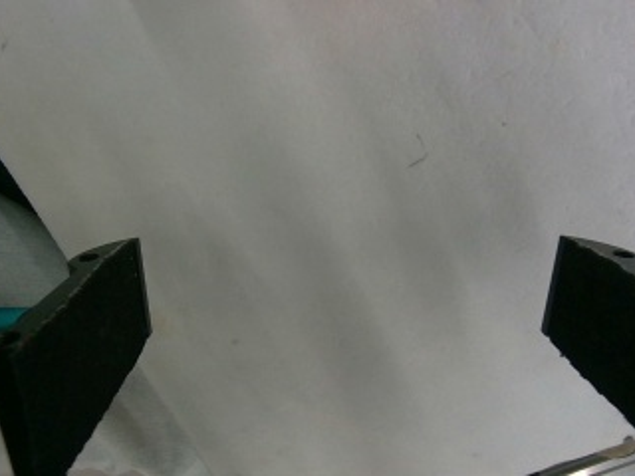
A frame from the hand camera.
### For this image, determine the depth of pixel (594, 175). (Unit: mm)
111 mm

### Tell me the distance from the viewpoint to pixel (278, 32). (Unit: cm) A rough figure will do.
10 cm

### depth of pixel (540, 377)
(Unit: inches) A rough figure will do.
5 in

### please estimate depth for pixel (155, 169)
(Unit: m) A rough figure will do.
0.11 m

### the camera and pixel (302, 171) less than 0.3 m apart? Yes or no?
yes

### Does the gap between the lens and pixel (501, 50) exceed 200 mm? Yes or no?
no

